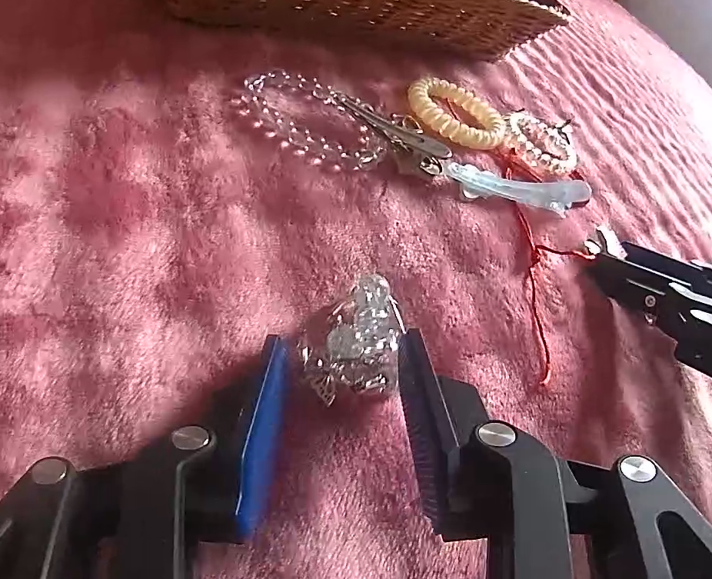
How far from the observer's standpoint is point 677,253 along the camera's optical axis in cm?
25.8

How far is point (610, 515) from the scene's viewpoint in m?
0.06

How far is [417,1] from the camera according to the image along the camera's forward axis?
219 millimetres

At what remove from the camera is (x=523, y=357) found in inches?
6.27

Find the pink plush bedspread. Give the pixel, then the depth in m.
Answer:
(1, 184), 0.116 m

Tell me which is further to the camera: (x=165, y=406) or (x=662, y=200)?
(x=662, y=200)

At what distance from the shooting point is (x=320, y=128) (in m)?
0.19

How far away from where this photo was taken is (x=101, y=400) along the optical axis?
0.10 meters

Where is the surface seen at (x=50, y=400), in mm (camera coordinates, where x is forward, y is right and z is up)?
(95, -73, -29)

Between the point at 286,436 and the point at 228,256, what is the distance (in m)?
0.06

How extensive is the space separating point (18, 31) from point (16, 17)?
1.7 centimetres

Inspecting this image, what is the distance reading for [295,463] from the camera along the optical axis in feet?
0.37

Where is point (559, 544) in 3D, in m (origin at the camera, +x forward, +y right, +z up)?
(0.055, 0.028, -0.036)

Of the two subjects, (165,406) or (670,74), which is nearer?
(165,406)

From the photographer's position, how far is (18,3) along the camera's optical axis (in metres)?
0.16

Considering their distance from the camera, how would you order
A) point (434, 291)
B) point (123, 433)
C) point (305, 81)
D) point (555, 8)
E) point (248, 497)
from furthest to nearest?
1. point (555, 8)
2. point (305, 81)
3. point (434, 291)
4. point (123, 433)
5. point (248, 497)

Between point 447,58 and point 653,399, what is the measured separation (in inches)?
9.27

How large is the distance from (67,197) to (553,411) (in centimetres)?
17.4
